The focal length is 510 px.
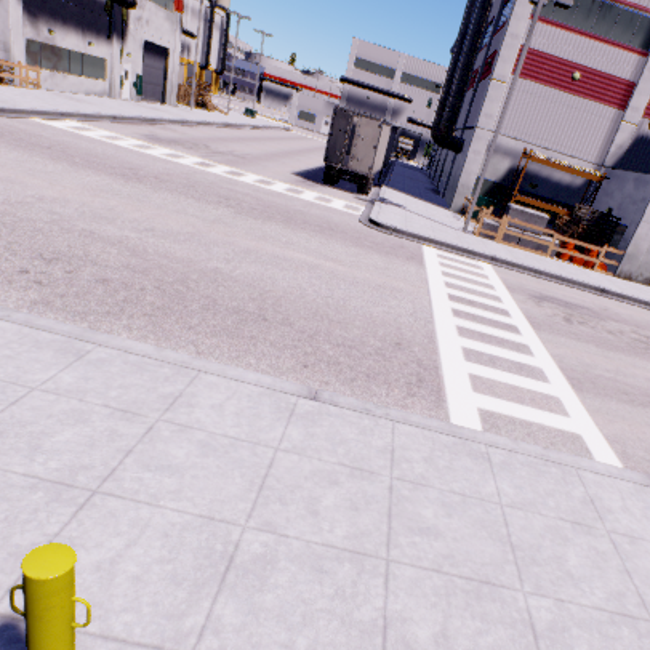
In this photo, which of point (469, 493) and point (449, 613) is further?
point (469, 493)

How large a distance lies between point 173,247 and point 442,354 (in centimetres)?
666

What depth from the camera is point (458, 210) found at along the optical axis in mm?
32609

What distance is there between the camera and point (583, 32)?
28.9m

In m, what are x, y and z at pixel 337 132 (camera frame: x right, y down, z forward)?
(0.85, -9.93, 28.64)

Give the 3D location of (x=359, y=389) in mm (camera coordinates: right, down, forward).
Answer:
(568, 1047, 7912)

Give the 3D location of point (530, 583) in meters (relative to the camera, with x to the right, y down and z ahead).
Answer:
(1.94, 2.44, 4.37)

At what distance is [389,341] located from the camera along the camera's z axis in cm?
1012

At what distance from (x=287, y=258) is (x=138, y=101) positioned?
4001 cm

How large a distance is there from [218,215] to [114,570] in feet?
45.8

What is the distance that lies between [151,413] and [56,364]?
140cm

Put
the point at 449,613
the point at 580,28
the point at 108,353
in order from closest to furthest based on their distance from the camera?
the point at 449,613, the point at 108,353, the point at 580,28

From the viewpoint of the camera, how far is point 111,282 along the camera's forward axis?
9706 mm

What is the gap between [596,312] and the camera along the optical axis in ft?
56.7

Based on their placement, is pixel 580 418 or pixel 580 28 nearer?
pixel 580 418

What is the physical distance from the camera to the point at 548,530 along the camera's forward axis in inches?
203

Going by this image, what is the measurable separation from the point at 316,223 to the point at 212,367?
13209 millimetres

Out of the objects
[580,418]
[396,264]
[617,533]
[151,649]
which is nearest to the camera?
[151,649]

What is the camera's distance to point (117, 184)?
17.1 meters

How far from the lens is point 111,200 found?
15095 mm

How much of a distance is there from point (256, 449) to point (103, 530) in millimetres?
1760

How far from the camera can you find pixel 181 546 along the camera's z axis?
4099 mm

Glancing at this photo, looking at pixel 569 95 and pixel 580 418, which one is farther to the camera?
pixel 569 95
